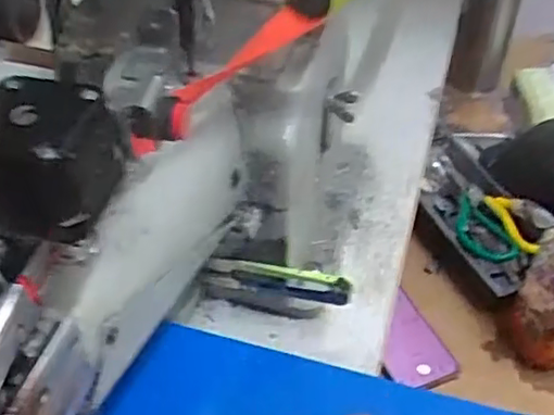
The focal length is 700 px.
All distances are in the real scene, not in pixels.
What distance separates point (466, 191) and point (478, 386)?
0.270 m

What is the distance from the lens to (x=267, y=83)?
16.26 inches

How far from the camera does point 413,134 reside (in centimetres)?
65.7

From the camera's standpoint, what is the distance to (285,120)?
415 millimetres

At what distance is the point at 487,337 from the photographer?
31.20 inches

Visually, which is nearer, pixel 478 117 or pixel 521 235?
pixel 521 235

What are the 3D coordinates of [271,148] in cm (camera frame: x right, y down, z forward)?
(-0.4, -3.5, 41.9)

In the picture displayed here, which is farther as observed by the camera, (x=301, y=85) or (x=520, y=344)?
(x=520, y=344)

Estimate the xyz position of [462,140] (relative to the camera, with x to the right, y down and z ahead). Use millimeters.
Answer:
(259, -94, 992)

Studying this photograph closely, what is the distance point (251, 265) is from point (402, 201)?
172mm

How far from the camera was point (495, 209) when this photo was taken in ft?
2.868

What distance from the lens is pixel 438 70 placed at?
2.386ft

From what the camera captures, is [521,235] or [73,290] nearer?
[73,290]

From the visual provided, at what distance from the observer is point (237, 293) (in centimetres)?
51.4

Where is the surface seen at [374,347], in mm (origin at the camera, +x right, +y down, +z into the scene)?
(67, 96, 487)

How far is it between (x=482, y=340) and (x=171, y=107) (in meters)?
0.612

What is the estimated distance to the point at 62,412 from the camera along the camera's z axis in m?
0.289

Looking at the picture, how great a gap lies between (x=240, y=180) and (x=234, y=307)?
0.435 ft

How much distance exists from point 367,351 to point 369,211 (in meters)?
0.137

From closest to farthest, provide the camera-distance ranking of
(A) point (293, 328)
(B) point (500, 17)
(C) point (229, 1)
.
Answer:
(C) point (229, 1) < (A) point (293, 328) < (B) point (500, 17)

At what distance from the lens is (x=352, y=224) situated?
56.9cm

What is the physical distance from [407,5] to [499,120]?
1.150ft

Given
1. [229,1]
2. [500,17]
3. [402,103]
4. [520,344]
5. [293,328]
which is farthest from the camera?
[500,17]
